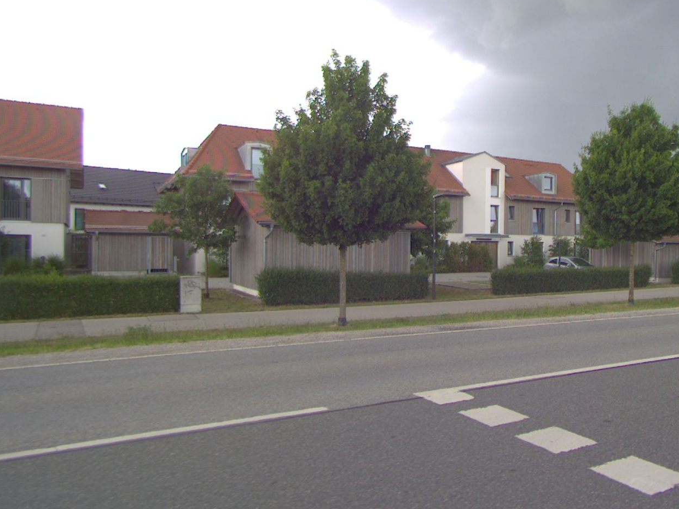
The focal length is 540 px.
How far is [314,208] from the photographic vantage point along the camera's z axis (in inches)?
505

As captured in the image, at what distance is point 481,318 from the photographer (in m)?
11.7

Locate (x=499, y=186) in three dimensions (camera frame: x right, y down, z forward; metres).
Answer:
(13.39, -5.48, 43.84)

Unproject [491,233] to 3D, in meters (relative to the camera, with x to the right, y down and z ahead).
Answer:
(12.56, -1.70, 43.52)

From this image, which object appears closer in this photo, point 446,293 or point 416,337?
point 416,337

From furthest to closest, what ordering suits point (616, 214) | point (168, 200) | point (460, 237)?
point (460, 237) > point (168, 200) > point (616, 214)

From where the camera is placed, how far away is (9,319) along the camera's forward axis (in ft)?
49.9

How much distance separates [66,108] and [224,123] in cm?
960

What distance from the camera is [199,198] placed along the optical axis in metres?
21.9

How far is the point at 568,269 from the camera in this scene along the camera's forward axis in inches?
1007

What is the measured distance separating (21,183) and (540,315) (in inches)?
1128

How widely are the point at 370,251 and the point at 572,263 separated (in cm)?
1093

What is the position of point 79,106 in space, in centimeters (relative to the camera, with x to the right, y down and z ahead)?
(-1623, -898, 3577)

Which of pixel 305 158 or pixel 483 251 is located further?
pixel 483 251

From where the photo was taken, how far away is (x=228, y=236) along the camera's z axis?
2213cm

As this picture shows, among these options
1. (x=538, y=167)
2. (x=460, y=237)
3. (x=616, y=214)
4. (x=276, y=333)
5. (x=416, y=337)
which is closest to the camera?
(x=416, y=337)

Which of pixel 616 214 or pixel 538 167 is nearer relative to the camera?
pixel 616 214

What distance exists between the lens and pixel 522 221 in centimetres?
4486

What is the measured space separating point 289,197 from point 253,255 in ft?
30.0

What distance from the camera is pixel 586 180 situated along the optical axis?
61.6ft

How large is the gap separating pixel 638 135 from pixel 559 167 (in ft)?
117

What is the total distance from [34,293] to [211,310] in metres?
4.90

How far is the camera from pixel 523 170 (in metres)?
47.2
